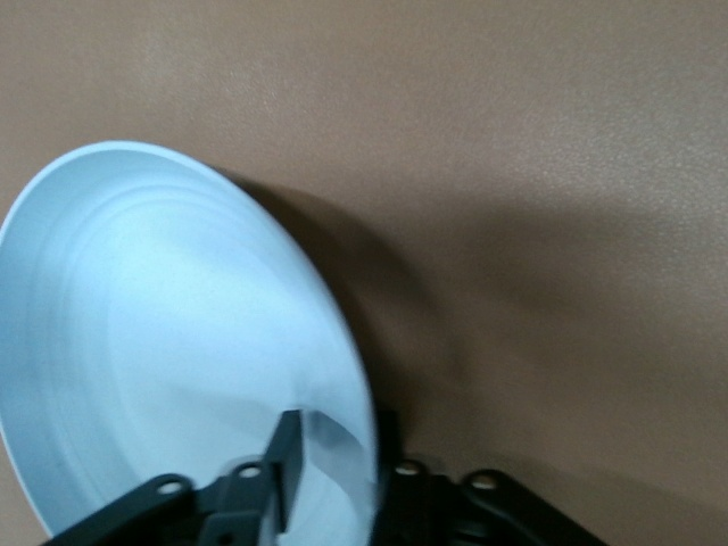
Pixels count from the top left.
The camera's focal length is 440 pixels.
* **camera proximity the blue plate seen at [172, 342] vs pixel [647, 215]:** pixel [647, 215]
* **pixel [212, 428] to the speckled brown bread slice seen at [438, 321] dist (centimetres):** No speckled brown bread slice in this image.
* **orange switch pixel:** Not in this picture.
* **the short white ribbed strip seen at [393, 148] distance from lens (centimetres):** Not found.
